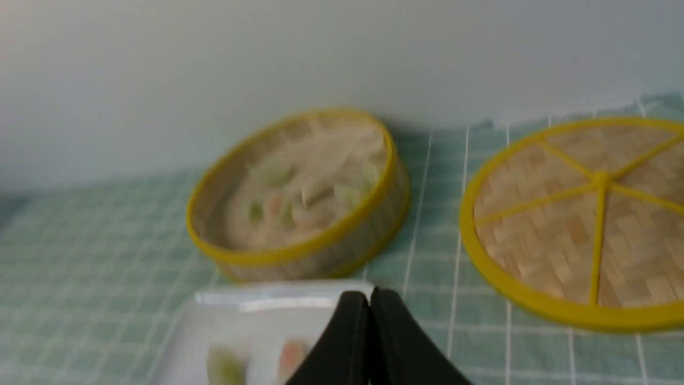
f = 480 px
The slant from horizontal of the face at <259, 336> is 2 degrees.
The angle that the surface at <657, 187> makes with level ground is 5 degrees.
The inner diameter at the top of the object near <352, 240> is 25 centimetres.
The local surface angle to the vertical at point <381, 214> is 1 degree.
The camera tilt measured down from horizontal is 39 degrees.
